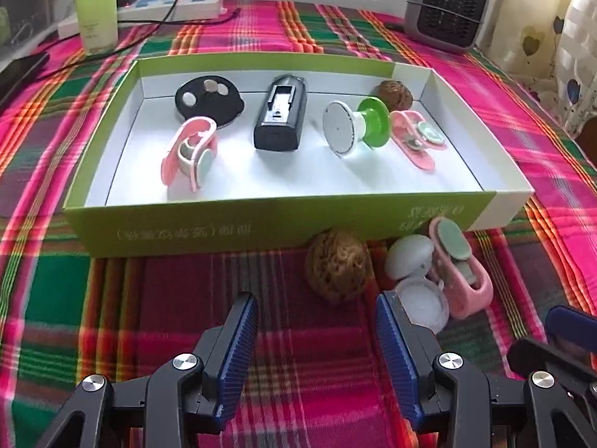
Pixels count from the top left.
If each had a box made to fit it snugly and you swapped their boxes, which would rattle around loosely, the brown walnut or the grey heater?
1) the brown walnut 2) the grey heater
1
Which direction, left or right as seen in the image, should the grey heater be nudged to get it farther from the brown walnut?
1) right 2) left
1
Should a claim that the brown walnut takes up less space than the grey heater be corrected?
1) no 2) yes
1
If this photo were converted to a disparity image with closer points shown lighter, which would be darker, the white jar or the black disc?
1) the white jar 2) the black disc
2
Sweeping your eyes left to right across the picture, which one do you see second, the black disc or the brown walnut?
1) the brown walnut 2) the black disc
1
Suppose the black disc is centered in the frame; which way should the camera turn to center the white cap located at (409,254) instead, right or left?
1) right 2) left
1
